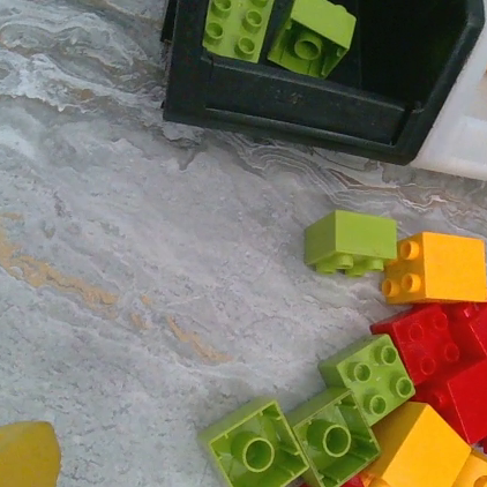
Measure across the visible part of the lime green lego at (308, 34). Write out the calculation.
Actual size ≈ 3.2 cm
Edge pixels: (285, 23), (345, 53)
Size in pixels = √((345 − 285)² + (53 − 23)²) = 67 px
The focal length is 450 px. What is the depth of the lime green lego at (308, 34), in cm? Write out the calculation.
Depth = focal length × actual size ÷ size in pixels = 450 × 3.2 ÷ 67 = 21.5 cm
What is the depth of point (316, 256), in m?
0.210
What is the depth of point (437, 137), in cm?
21.4
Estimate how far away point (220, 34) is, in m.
0.208
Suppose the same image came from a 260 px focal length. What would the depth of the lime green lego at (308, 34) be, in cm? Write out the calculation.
Depth = focal length × actual size ÷ size in pixels = 260 × 3.2 ÷ 67 = 12.4 cm
